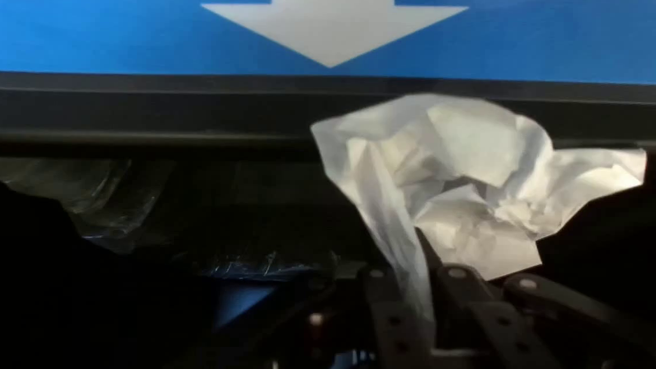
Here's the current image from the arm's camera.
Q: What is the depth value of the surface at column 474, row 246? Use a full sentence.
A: In this image, the depth of the surface at column 474, row 246 is roughly 16cm.
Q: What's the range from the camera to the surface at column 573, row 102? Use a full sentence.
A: From where the picture was taken, the surface at column 573, row 102 is about 15cm away.
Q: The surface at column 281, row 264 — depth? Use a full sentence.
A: The depth of the surface at column 281, row 264 is 52cm.
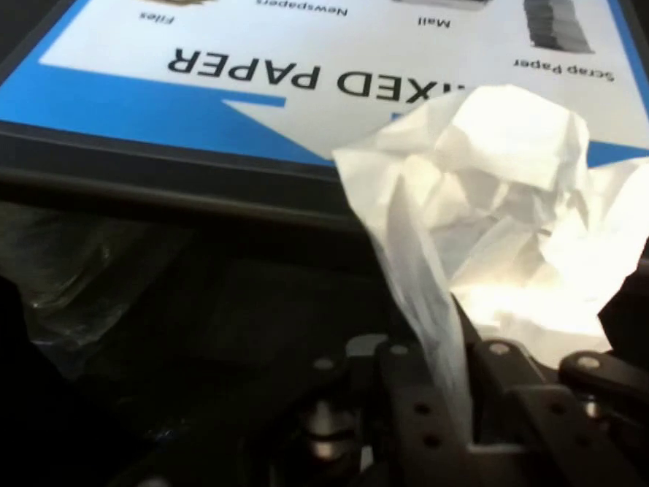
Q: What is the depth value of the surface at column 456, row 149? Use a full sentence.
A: In this image, the depth of the surface at column 456, row 149 is roughly 15cm.
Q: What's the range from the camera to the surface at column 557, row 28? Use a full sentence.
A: From where the picture was taken, the surface at column 557, row 28 is about 28cm away.
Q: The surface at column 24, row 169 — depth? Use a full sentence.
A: The depth of the surface at column 24, row 169 is 20cm.
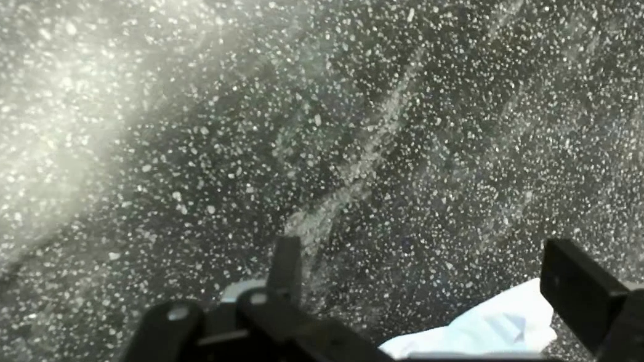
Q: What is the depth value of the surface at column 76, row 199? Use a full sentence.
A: In this image, the depth of the surface at column 76, row 199 is roughly 21cm.
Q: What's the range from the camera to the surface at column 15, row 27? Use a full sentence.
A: From where the picture was taken, the surface at column 15, row 27 is about 19cm away.
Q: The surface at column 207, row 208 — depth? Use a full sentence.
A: The depth of the surface at column 207, row 208 is 22cm.
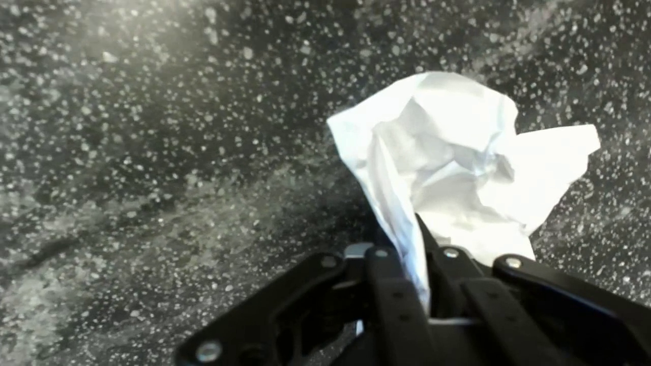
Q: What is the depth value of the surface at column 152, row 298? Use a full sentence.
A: In this image, the depth of the surface at column 152, row 298 is roughly 18cm.
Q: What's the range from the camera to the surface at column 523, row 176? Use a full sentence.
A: From where the picture was taken, the surface at column 523, row 176 is about 16cm away.
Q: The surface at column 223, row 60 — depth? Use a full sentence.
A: The depth of the surface at column 223, row 60 is 14cm.
